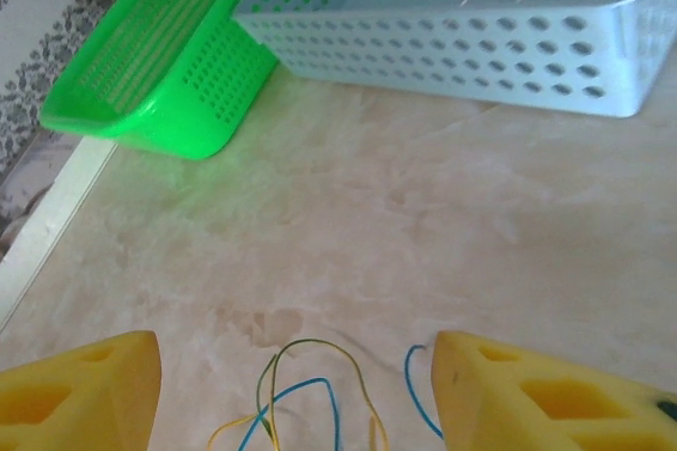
Operator: I need the distance from the fingertips to the green basket at x=168, y=75.
Robot: Around 29.2 centimetres.
Operator: Compared with the jaws, is the white basket at x=583, y=47 on the left or the right?
Robot: Right.
Operator: how far in front of the tool tip is the white basket at x=583, y=47, along the approach
Robot: Around 13.8 centimetres.
